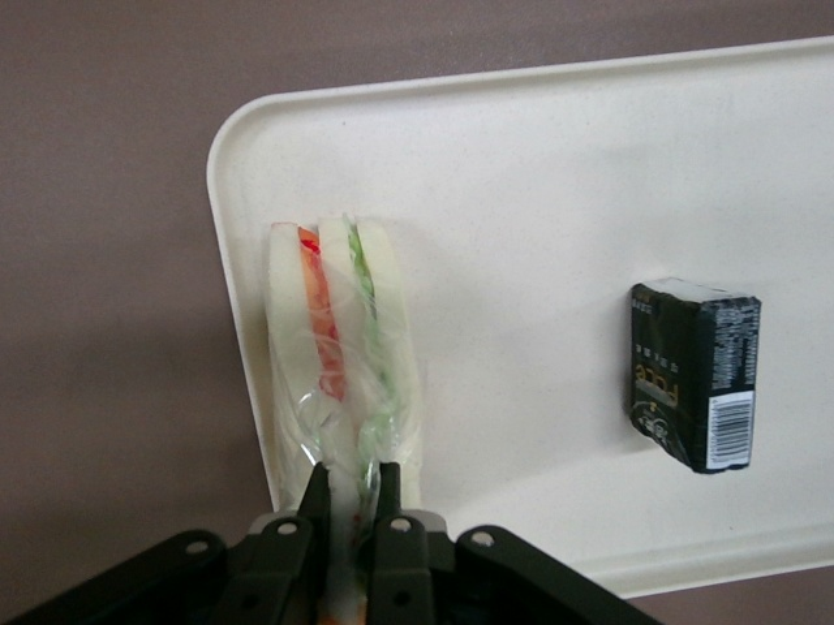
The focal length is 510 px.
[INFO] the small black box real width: 5.2 centimeters.
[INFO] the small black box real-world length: 7.9 centimeters.
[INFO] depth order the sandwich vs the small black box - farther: The small black box.
